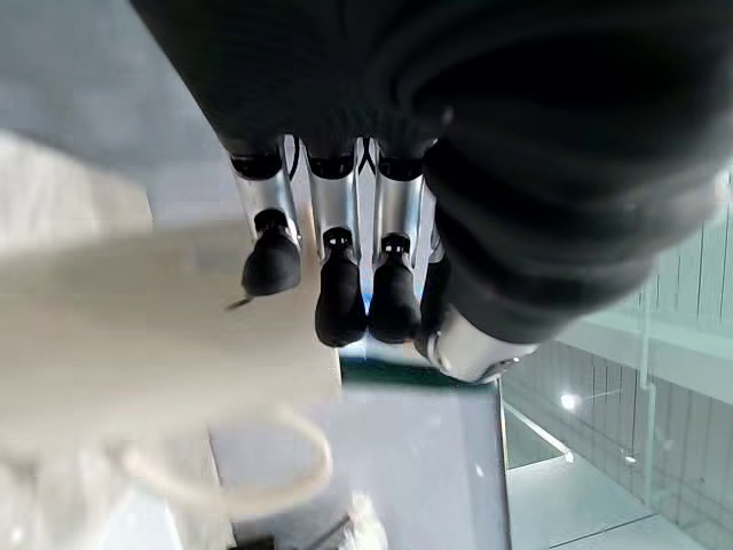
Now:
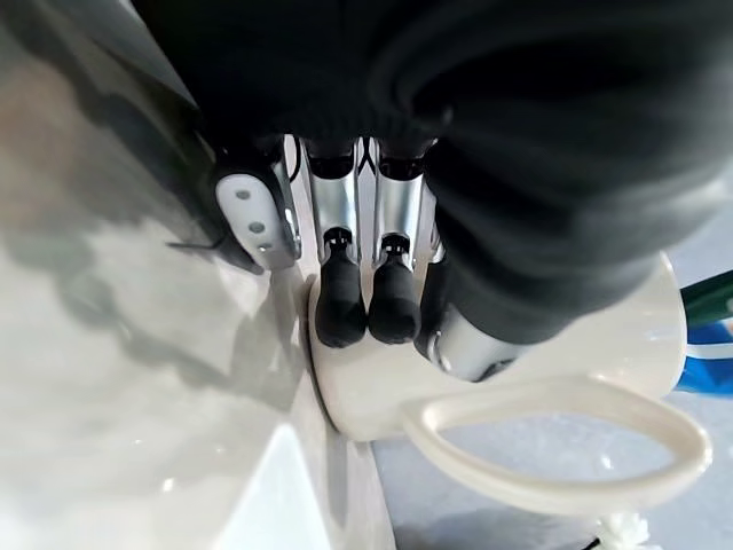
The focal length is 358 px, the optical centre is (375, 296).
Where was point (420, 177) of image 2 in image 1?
on the gripper
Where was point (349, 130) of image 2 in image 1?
on the gripper
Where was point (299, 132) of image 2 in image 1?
on the gripper
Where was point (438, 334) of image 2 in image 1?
on the gripper
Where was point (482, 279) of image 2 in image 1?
on the gripper
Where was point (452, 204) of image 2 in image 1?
on the gripper
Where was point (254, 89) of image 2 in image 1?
on the gripper
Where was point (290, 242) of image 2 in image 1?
on the gripper
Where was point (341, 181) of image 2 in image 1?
on the gripper
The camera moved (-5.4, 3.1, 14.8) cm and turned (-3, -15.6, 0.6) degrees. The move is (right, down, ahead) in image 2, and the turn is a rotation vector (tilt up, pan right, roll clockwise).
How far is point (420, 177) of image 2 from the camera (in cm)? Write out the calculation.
Same point in image 1: it moves with the camera, so can't triangulate
Depth ~ 11.8 cm
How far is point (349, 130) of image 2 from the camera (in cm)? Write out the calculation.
Same point in image 1: it moves with the camera, so can't triangulate
Depth ~ 7.3 cm
